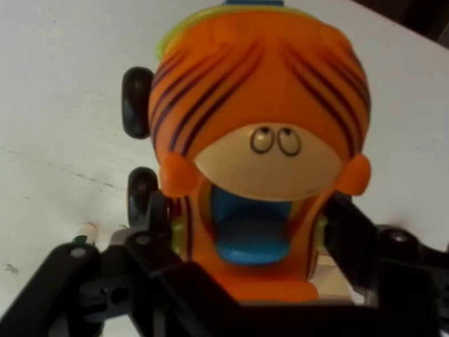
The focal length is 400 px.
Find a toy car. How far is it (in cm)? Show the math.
Pixel: (249, 108)
Endpoints: (154, 150), (361, 150)
Apparent size = 361 - 154 = 207 px
Actual size ≈ 6.5 cm
Distance from the camera = focal length · actual size / apparent size = 400 · 6.5 / 207 = 12.6 cm
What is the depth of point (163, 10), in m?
0.26
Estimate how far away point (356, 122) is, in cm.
12.4
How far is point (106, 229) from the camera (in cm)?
31.6
